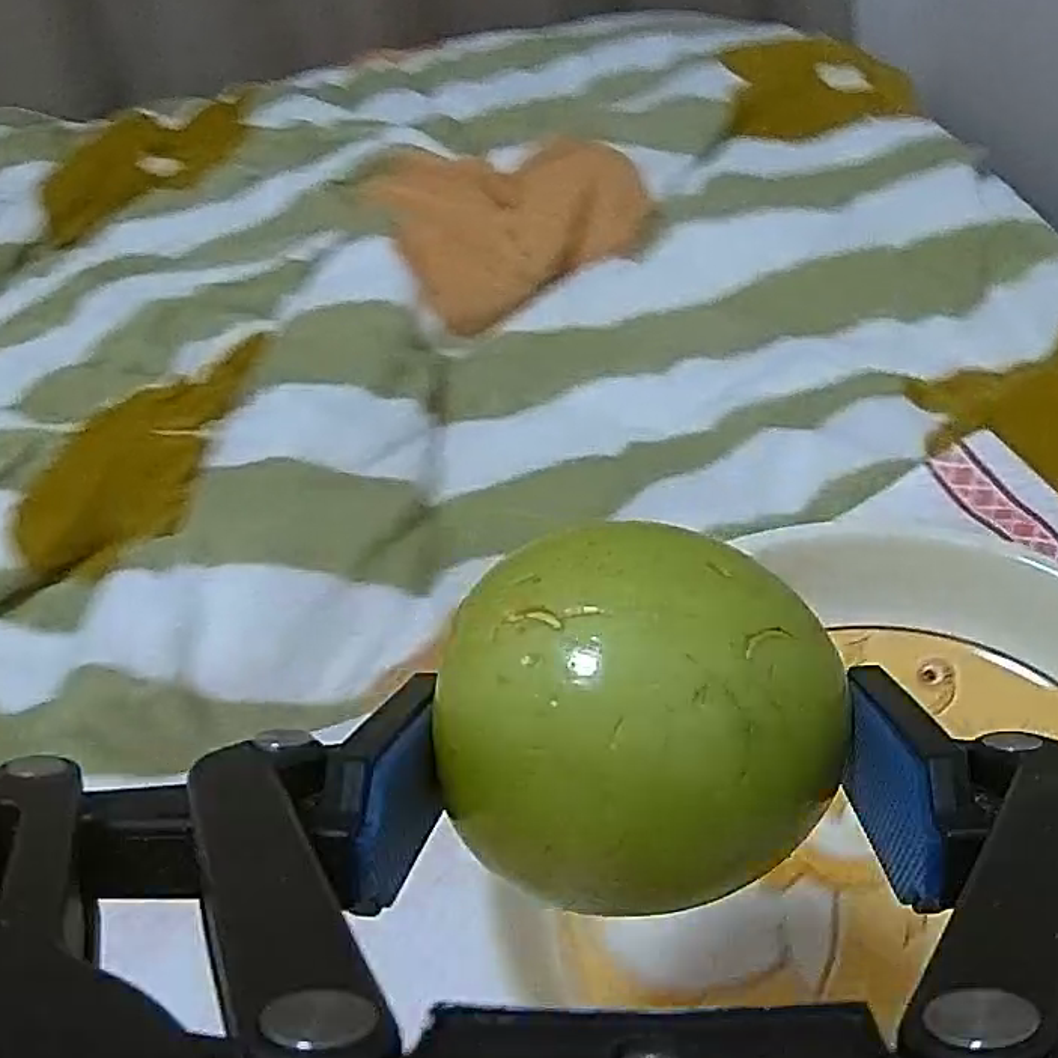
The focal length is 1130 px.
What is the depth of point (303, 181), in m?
0.921
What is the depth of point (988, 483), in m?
0.386
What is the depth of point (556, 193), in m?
0.844
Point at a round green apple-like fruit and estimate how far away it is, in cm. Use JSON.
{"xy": [637, 699], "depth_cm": 12.1}
